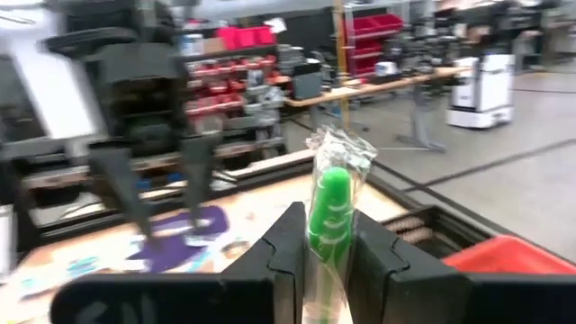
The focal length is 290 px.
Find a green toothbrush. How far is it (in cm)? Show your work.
Location: (330, 217)
Endpoints: (308, 244), (349, 246)
Size in pixels = sqrt((349 - 308)^2 + (246 - 244)^2) = 41 px
Actual size ≈ 1.1 cm
Depth = focal length * actual size / size in pixels = 290 * 1.1 / 41 = 7.8 cm
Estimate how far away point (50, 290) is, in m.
0.474
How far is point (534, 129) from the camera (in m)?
3.106
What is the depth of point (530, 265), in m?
0.330
